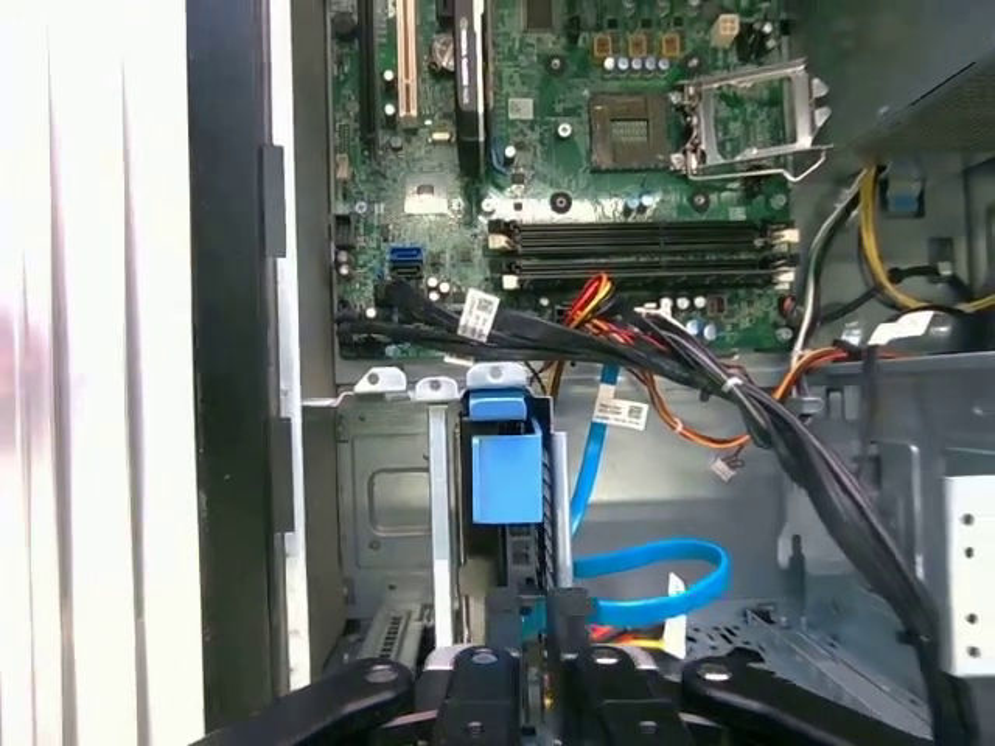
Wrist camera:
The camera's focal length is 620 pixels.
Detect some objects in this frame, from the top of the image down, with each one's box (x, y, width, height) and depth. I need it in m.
1. green motherboard: [330, 0, 463, 353], 0.328 m
2. metal CPU socket bracket: [672, 59, 160, 123], 0.327 m
3. yellow cable: [858, 168, 137, 144], 0.310 m
4. yellow cable: [547, 275, 66, 126], 0.280 m
5. black cable bundle: [337, 281, 638, 465], 0.274 m

